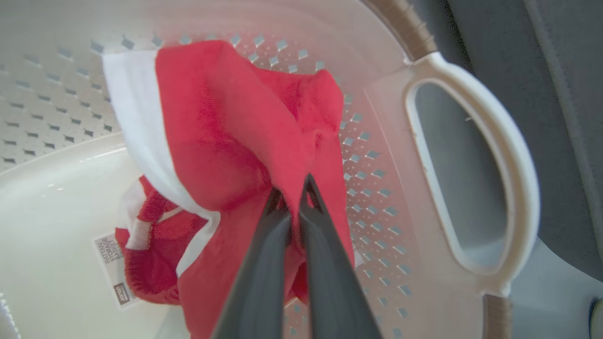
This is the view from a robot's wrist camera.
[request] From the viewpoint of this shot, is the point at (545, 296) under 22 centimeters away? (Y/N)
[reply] N
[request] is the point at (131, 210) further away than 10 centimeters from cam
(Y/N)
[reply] Y
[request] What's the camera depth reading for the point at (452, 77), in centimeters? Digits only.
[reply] 8.2
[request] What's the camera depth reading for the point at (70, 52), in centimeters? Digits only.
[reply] 9.5
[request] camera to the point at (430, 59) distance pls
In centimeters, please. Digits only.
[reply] 8.6
